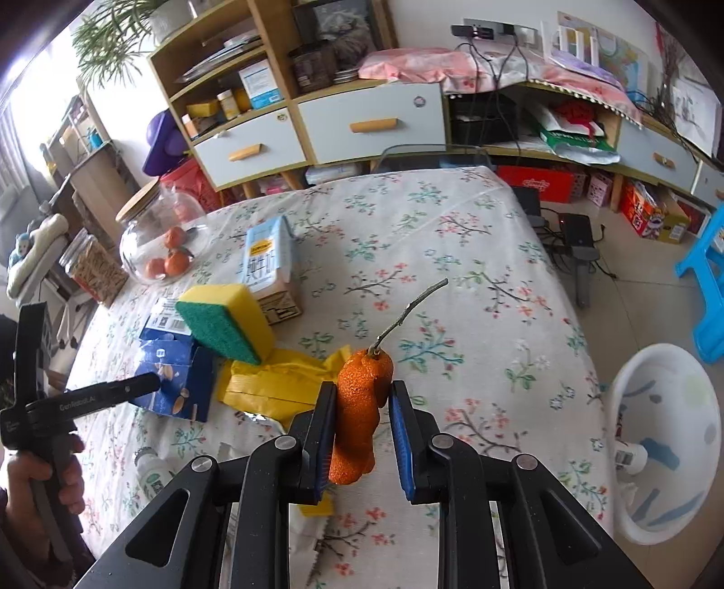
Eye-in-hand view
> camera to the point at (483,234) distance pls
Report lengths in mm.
That's 249 millimetres.
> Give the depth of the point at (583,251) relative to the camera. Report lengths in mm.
I'd estimate 467 millimetres.
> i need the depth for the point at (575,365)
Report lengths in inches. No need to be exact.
Depth: 6 inches.
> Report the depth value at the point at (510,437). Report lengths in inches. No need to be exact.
It's about 6 inches away.
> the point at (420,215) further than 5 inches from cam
Yes
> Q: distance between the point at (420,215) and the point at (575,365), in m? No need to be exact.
Roughly 0.21 metres.
